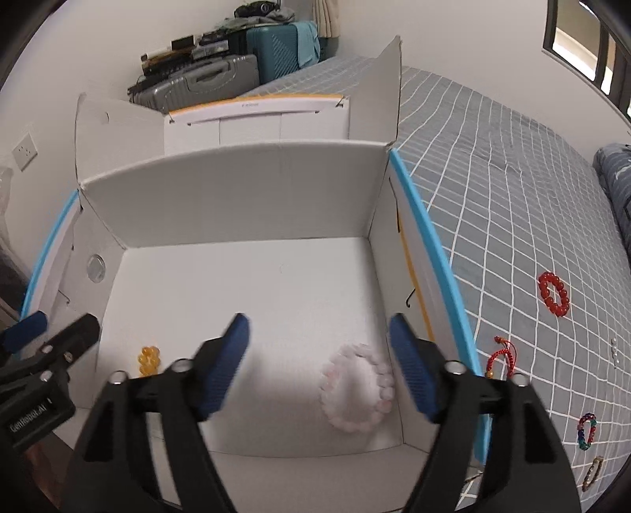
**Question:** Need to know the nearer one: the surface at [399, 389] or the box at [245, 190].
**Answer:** surface at [399, 389]

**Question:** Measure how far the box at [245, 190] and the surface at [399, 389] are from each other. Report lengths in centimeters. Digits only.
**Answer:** 22.0

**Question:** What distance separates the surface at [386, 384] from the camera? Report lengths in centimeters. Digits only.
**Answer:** 18.1

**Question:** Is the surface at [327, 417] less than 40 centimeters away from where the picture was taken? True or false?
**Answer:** true

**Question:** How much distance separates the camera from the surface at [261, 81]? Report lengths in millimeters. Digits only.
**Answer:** 743

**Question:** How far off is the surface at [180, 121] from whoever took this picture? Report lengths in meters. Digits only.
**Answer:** 0.337

